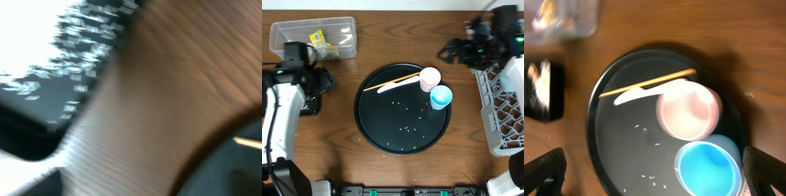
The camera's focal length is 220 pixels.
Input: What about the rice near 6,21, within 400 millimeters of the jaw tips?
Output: Yes.
